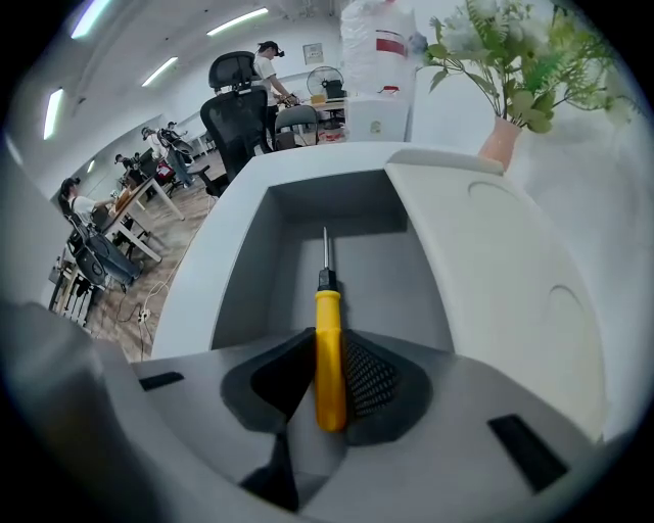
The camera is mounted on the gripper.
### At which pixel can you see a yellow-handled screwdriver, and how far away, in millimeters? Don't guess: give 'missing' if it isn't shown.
328,337, 102 mm

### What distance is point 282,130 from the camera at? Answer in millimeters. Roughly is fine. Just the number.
1202

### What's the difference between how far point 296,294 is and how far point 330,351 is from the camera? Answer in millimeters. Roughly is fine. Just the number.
36

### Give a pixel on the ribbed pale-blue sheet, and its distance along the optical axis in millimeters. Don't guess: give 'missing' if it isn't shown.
missing

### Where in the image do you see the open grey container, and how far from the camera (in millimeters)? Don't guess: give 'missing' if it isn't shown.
399,291, 123 mm

